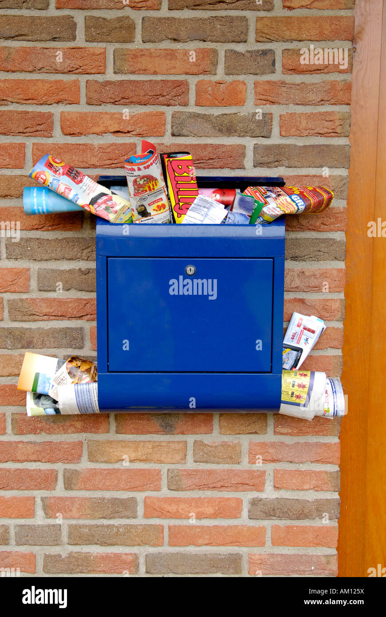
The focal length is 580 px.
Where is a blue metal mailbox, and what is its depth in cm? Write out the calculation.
Pixel: (191, 313)
Opposite edges: (168, 409), (222, 178)
Size in the image = √((222 − 168)² + (409 − 178)²) = 237 px
Real size ≈ 44.9 cm
Depth = focal length × real size ÷ size in the image = 580 × 44.9 ÷ 237 = 109.9 cm
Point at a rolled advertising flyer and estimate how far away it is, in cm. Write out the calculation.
Pixel: (81, 190)
Opposite edges: (36, 164), (132, 219)
Size in the image = √((132 − 36)² + (219 − 164)²) = 111 px
Real size ≈ 21.5 cm
Depth = focal length × real size ÷ size in the image = 580 × 21.5 ÷ 111 = 112.3 cm
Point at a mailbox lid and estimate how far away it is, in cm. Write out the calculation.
Pixel: (190, 315)
Opposite edges: (108, 314), (271, 315)
Size in the image = √((271 − 108)² + (315 − 314)²) = 163 px
Real size ≈ 30.7 cm
Depth = focal length × real size ÷ size in the image = 580 × 30.7 ÷ 163 = 109.2 cm
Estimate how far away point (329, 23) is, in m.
1.179
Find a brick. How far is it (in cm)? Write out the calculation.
Pixel: (194, 29)
Opposite edges: (142, 29), (246, 29)
Size in the image = 246 − 142 = 104 px
Real size ≈ 21.4 cm
Depth = focal length × real size ÷ size in the image = 580 × 21.4 ÷ 104 = 119.3 cm
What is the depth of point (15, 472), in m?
1.243
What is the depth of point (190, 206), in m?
1.099
